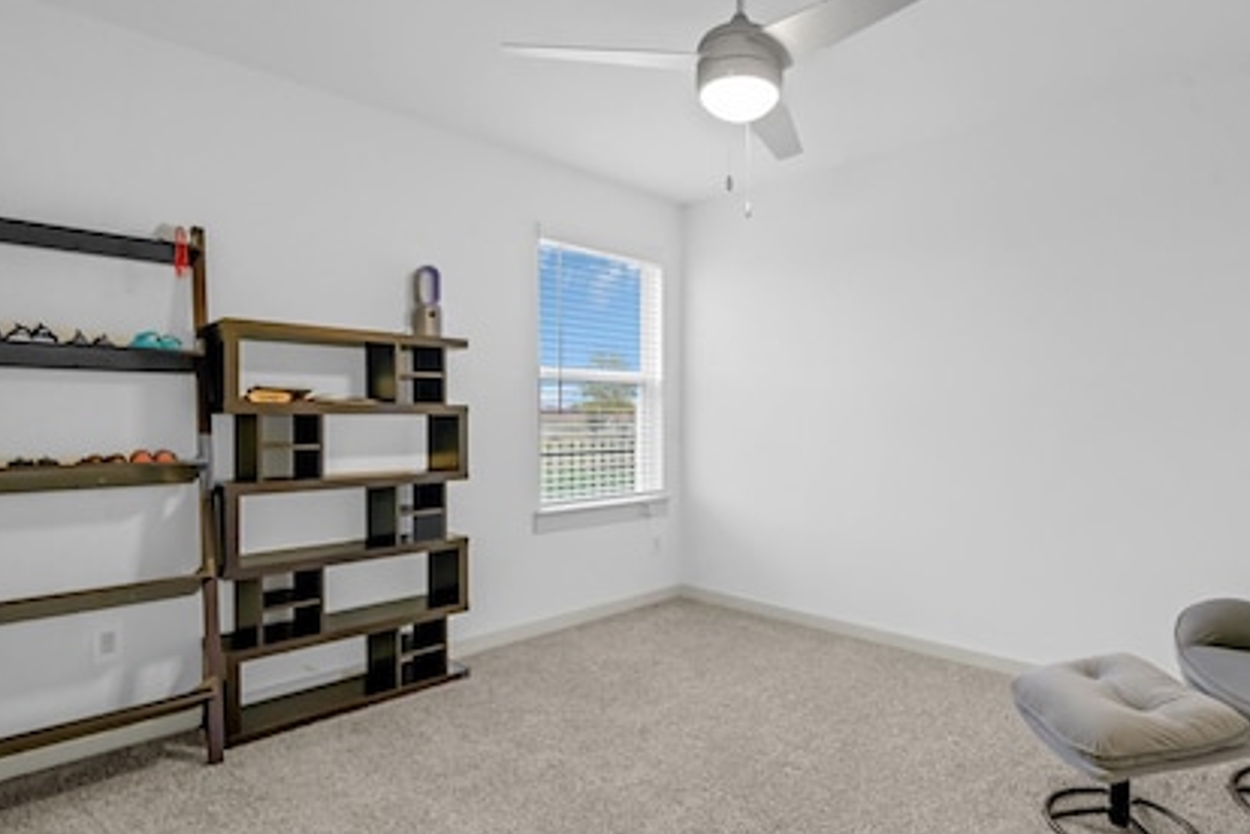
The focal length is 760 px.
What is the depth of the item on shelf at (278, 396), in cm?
297.9
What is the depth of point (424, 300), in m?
3.639
